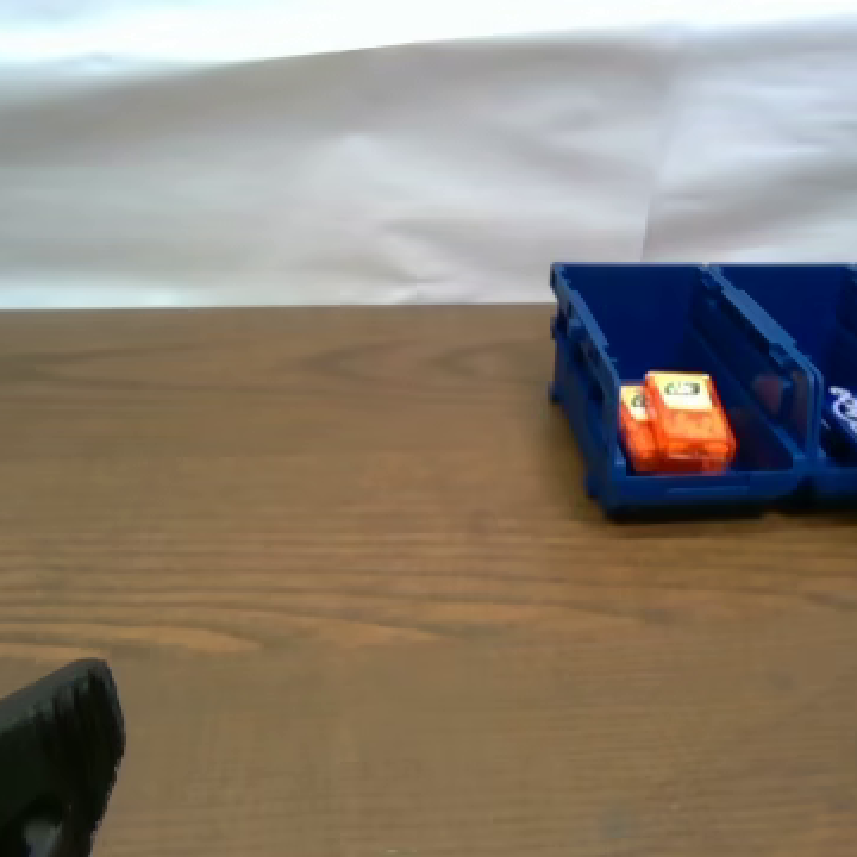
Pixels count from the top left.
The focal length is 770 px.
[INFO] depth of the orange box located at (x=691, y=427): 0.39 meters
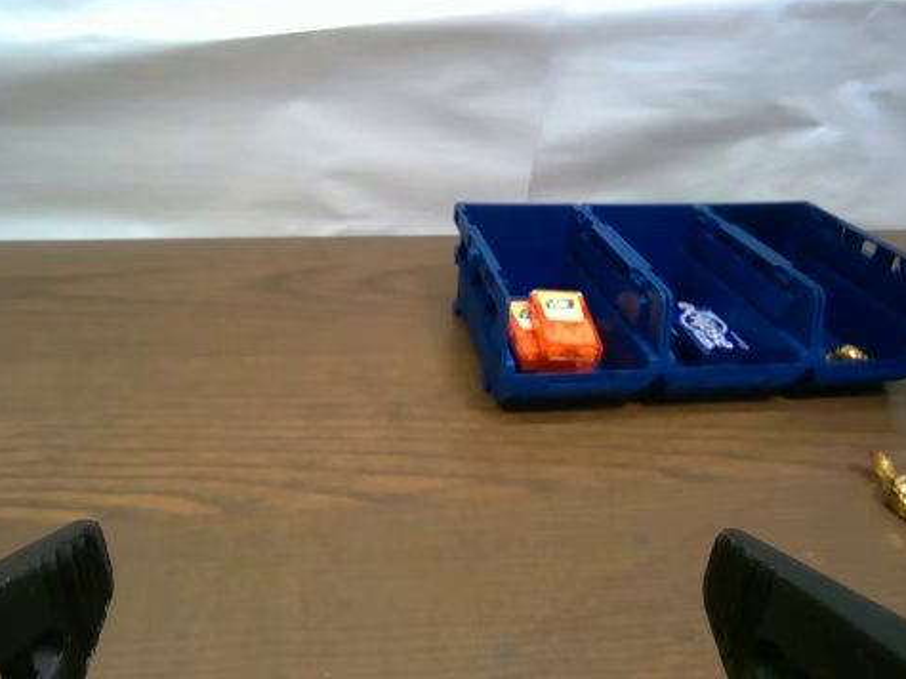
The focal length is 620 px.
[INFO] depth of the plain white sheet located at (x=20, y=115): 0.53 meters
